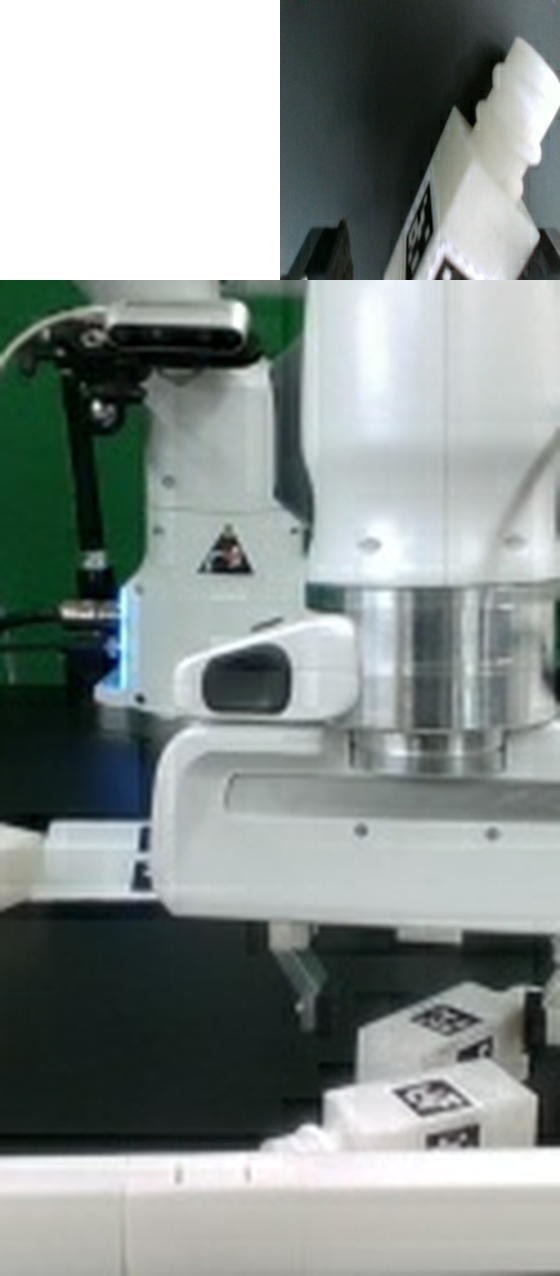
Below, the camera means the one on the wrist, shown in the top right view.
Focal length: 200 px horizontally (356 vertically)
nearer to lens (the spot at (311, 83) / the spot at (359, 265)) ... spot at (311, 83)
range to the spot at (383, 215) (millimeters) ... 99
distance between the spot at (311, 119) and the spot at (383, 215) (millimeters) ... 41
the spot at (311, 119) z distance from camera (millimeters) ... 86
